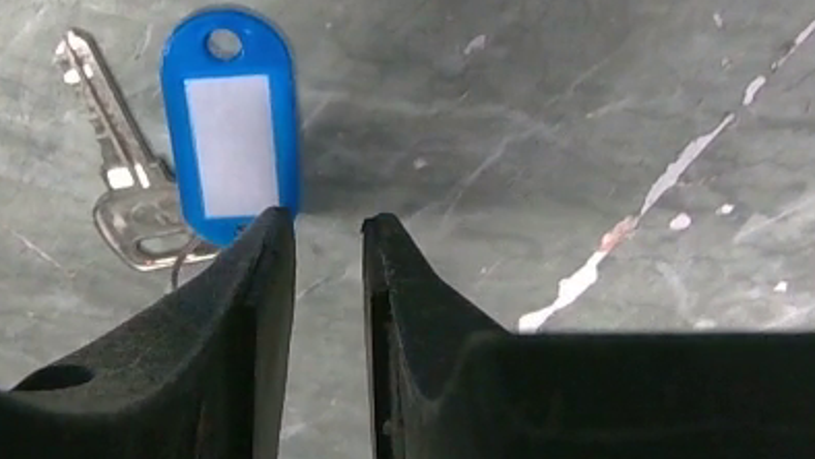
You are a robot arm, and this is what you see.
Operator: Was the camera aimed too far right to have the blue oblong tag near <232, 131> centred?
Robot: yes
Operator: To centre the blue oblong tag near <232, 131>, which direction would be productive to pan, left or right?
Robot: left
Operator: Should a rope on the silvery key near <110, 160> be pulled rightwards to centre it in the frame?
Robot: yes
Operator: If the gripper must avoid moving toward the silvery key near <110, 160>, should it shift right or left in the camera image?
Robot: right
